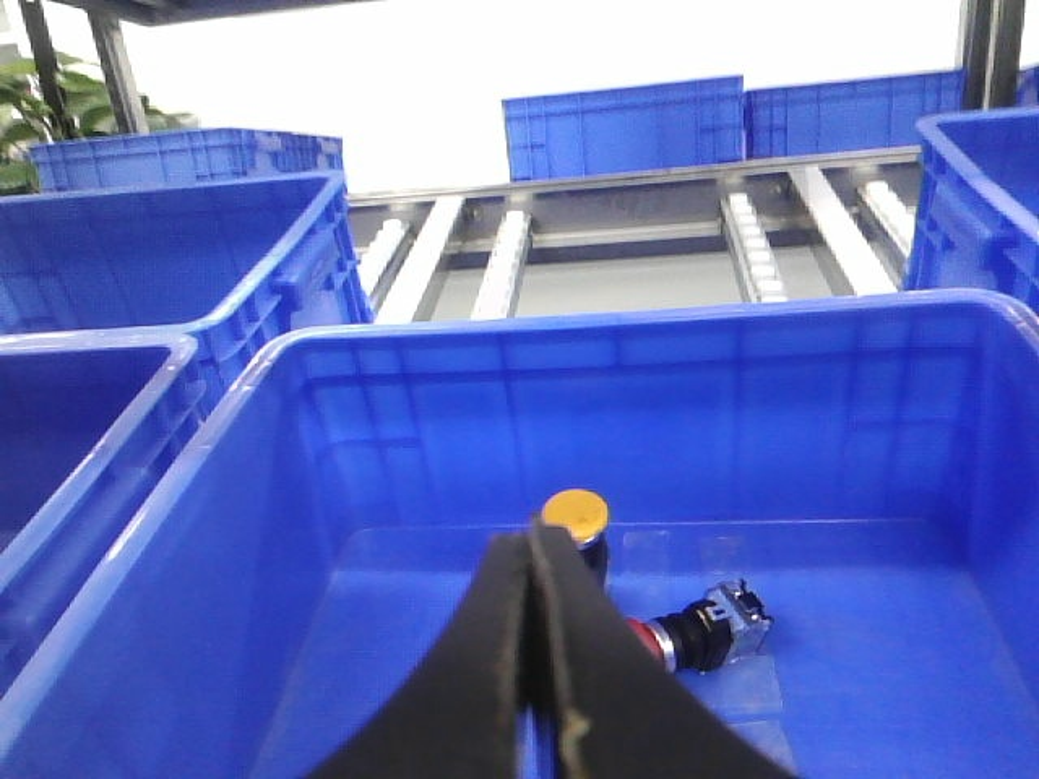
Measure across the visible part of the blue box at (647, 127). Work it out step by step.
True size ≈ 42.1 cm
Opposite edges: (508, 141), (743, 118)
Size in the image = √((743 - 508)² + (141 - 118)²) = 236 px
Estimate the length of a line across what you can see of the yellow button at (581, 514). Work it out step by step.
True size ≈ 3.4 cm
Opposite edges: (553, 496), (602, 528)
Size in the image = √((602 - 553)² + (528 - 496)²) = 59 px
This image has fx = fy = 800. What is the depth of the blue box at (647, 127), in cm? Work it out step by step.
Depth = focal length · true size / size in the image = 800 · 42.1 / 236 = 142.7 cm
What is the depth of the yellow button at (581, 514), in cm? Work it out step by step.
Depth = focal length · true size / size in the image = 800 · 3.4 / 59 = 46.1 cm
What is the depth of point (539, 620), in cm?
9.1
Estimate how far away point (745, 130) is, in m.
1.729
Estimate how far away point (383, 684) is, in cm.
46.7
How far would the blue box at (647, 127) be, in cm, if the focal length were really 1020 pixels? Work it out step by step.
Depth = focal length · true size / size in the image = 1020 · 42.1 / 236 = 182.0 cm
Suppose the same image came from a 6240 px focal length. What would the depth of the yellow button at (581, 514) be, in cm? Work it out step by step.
Depth = focal length · true size / size in the image = 6240 · 3.4 / 59 = 359.6 cm
